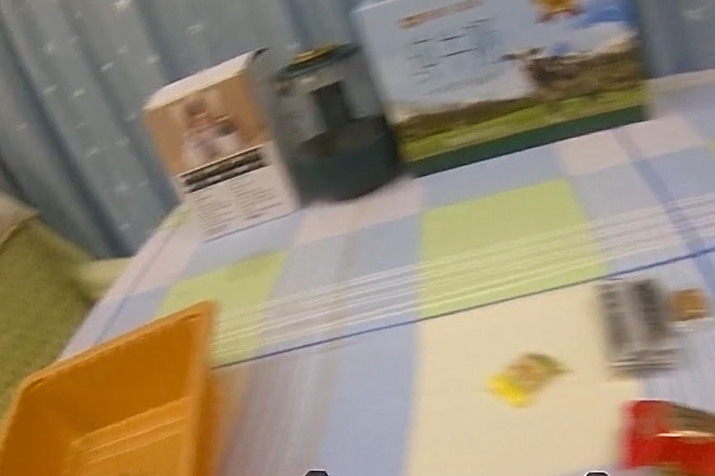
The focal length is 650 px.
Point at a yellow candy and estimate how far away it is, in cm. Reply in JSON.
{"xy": [526, 377], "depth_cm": 41.8}
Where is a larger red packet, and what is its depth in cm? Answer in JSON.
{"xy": [685, 438], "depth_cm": 31.2}
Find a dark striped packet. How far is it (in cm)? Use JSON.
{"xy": [637, 329], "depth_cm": 39.9}
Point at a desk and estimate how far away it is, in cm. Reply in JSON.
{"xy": [502, 225], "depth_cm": 58.0}
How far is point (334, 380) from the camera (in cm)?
48.0
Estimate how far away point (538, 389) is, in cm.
41.3
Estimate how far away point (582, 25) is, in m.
0.614
